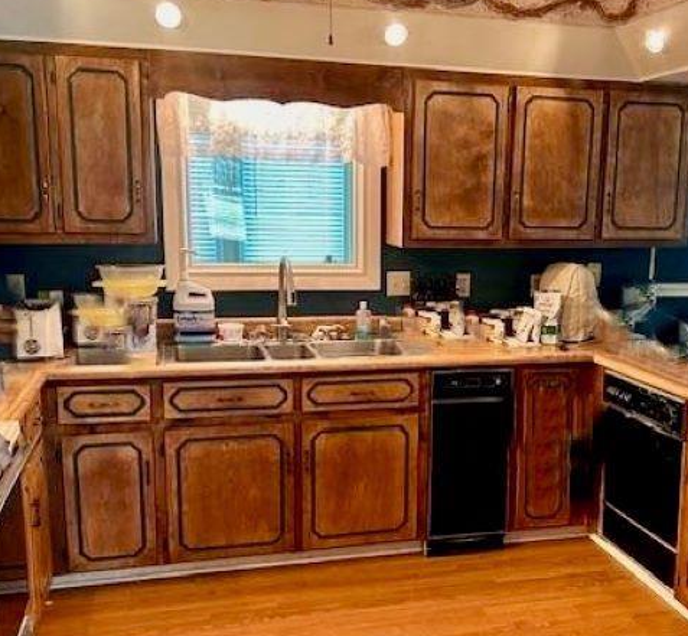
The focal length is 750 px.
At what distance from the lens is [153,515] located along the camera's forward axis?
2.94 meters

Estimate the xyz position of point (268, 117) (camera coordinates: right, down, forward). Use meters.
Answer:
(-0.34, -0.90, 3.41)

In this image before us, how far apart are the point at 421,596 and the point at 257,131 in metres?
2.12

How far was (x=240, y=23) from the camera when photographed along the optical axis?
309 centimetres

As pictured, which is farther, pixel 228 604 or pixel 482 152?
pixel 482 152

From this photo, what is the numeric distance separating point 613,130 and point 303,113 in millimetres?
1415

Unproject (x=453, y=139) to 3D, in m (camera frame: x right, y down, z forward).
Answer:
(0.48, -0.78, 3.35)

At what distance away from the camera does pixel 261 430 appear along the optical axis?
9.83 feet

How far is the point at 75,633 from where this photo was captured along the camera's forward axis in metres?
2.59

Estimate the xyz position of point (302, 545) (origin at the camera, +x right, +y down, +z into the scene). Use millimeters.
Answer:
(-176, 961, 3098)

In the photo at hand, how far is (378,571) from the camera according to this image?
10.2 feet

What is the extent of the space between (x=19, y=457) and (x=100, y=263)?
5.22 ft

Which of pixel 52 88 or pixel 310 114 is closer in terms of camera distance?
pixel 52 88

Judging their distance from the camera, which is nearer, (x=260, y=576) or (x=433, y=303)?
(x=260, y=576)

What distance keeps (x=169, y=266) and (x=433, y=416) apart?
4.50 ft

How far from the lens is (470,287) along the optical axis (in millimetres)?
3785

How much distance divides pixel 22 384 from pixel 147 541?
2.82ft

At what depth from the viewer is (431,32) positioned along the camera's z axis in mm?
3305

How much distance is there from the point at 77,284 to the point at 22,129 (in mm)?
718

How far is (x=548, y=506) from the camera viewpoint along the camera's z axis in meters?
3.38

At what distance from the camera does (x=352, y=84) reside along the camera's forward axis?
127 inches
